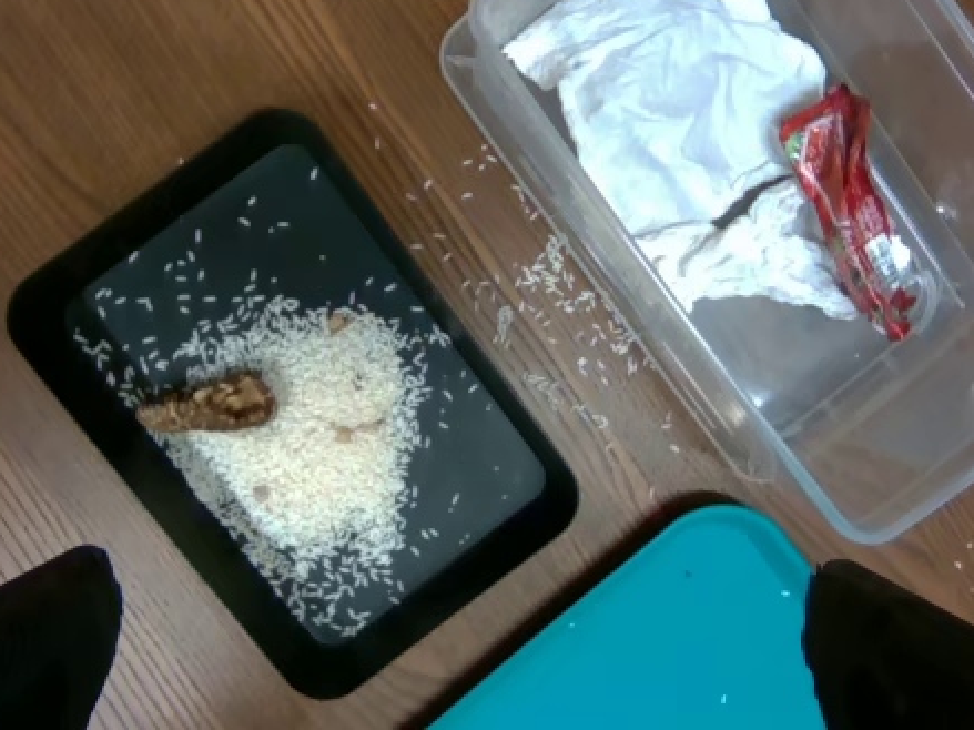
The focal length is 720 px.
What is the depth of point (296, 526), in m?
0.405
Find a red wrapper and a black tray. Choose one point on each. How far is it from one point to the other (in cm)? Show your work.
Red wrapper: pixel (826, 132), depth ≈ 38.1 cm
Black tray: pixel (495, 498), depth ≈ 41.6 cm
Offset across the image ≈ 26.7 cm
Depth offset = 41.6 − 38.1 = 3.5 cm
Distance = √(offset across the image² + depth offset²) = √(26.7² + 3.5²) = 26.9 cm
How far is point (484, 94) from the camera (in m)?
0.404
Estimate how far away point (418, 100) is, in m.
0.404
